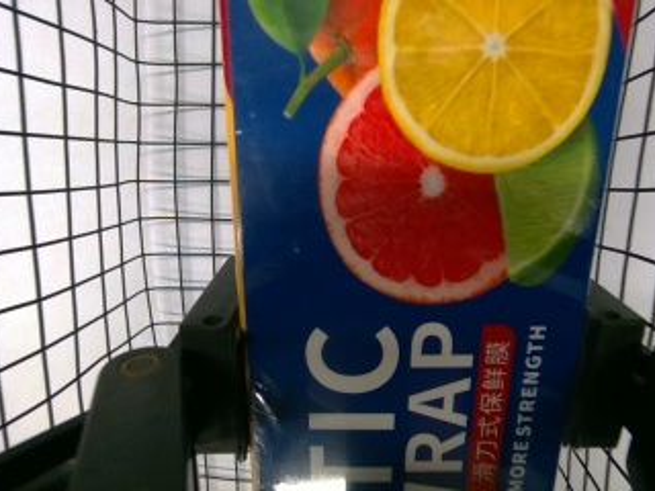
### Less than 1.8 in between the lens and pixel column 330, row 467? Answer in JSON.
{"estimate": false}

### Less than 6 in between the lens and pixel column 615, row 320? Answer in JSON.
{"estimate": true}

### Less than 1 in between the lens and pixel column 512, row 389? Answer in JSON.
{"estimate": false}

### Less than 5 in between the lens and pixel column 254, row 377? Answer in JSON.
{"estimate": true}

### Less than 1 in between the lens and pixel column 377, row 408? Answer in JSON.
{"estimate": false}

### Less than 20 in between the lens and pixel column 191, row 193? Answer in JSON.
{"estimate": true}

